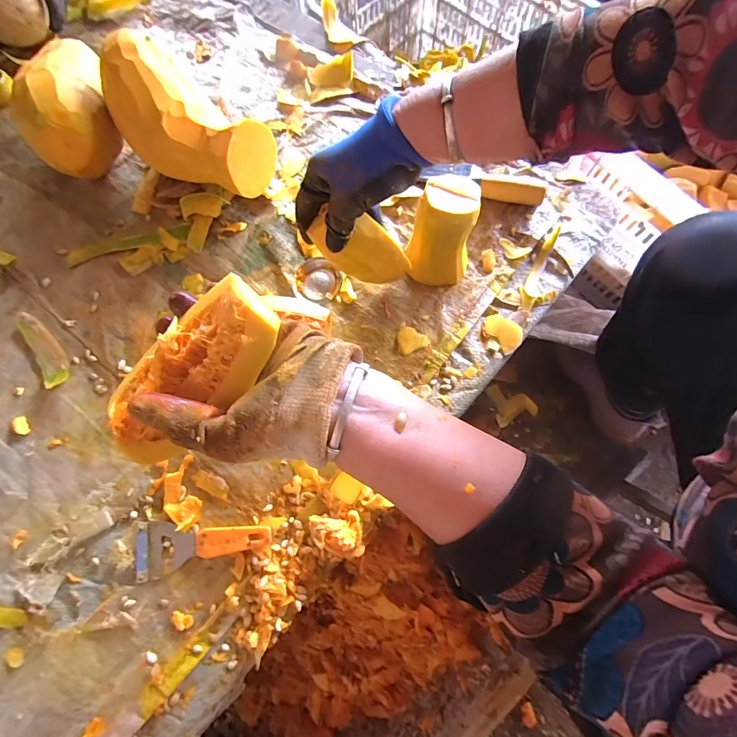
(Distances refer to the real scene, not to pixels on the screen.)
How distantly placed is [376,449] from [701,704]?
0.540 feet

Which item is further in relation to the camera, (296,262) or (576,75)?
(296,262)

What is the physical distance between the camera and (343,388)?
0.217 meters

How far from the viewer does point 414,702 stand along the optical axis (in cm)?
48.9

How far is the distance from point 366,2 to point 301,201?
704 mm

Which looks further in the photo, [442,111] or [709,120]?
[442,111]

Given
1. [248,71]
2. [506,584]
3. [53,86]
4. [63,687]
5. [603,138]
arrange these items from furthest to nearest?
[248,71], [53,86], [63,687], [603,138], [506,584]

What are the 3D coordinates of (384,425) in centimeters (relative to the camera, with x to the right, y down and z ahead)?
(0.9, 3.2, 21.4)

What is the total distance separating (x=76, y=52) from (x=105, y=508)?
60.1cm

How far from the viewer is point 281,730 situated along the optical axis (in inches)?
22.79

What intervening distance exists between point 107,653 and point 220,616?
115 millimetres

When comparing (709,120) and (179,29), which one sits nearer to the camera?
(709,120)

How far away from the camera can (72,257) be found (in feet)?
1.690

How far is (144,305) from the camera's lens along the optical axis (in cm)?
49.2

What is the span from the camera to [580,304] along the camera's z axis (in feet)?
2.385

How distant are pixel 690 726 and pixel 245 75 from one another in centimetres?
82.6

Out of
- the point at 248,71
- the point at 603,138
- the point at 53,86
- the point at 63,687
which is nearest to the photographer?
the point at 603,138

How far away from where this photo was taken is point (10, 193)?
557 millimetres

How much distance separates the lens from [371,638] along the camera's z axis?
50.1 centimetres

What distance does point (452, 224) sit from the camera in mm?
398

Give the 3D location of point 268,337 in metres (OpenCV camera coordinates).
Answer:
(-0.060, -0.018, 0.229)

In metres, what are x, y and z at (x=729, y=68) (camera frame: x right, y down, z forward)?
(0.187, -0.155, 0.198)

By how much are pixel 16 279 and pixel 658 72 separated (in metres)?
0.698
